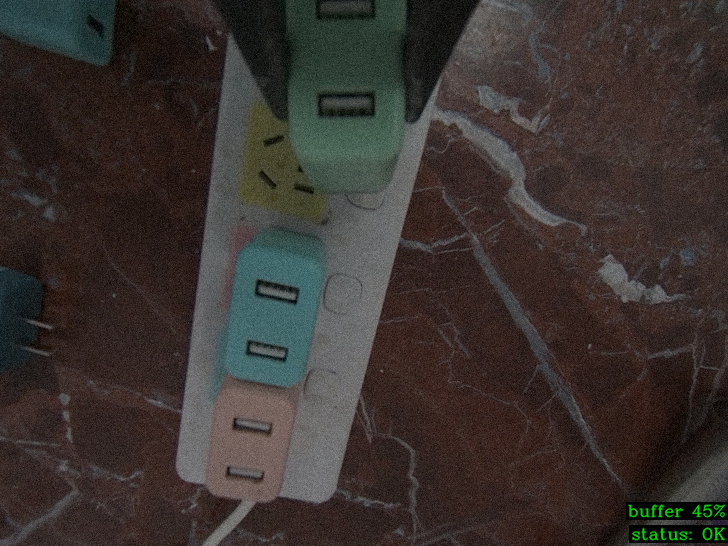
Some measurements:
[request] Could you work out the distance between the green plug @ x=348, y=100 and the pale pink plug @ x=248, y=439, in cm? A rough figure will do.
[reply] Approx. 10 centimeters
